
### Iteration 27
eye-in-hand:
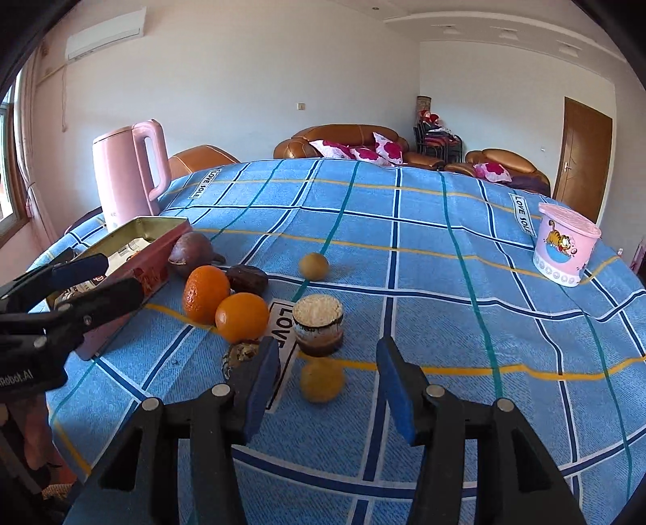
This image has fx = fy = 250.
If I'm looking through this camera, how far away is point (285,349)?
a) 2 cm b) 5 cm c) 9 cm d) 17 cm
d) 17 cm

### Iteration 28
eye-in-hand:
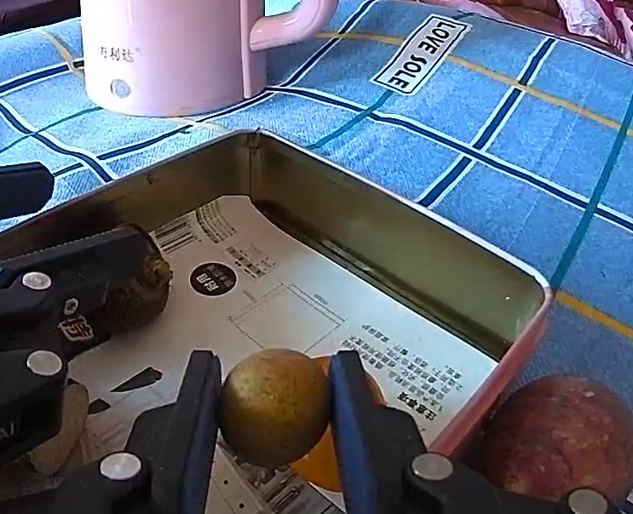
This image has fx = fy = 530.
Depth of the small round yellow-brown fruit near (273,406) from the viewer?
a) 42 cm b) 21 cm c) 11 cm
c) 11 cm
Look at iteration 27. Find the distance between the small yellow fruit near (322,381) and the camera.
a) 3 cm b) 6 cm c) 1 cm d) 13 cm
d) 13 cm
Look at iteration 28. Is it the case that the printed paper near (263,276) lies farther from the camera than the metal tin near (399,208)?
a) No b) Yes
b) Yes
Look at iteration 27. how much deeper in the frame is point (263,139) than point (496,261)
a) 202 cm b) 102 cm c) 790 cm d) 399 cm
a) 202 cm
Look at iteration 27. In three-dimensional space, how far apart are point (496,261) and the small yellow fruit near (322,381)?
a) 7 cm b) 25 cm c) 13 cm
b) 25 cm
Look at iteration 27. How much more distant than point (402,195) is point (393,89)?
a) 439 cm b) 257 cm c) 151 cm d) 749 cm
b) 257 cm
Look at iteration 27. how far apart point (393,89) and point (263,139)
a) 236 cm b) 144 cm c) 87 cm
a) 236 cm
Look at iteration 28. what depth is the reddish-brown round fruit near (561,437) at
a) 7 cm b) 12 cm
b) 12 cm
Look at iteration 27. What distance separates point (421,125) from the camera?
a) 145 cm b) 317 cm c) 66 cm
b) 317 cm
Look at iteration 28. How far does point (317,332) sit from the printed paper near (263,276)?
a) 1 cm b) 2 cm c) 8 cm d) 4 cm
d) 4 cm
